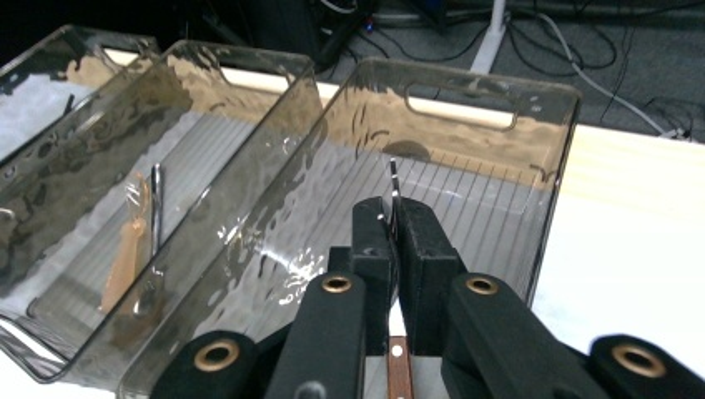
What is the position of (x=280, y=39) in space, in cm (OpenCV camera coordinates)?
(-28.4, -64.5, 143.3)

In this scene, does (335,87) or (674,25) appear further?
(674,25)

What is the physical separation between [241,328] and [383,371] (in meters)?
0.096

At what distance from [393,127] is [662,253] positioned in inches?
8.28

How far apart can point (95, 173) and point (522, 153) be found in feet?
1.201

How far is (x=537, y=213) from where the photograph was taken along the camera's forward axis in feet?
0.812

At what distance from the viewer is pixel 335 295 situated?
0.066 m

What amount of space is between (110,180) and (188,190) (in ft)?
0.244

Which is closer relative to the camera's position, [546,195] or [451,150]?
[546,195]

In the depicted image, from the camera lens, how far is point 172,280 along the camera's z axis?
0.218 m

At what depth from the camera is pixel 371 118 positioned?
12.60 inches

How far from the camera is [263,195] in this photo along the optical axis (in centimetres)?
21.7

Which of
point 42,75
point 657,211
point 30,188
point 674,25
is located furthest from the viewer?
point 674,25

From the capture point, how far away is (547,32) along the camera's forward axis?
1396 millimetres

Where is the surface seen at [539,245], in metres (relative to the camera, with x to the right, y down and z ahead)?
(0.090, 0.021, 0.172)

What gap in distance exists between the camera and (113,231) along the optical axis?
32.0 cm

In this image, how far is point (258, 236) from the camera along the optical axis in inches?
8.81
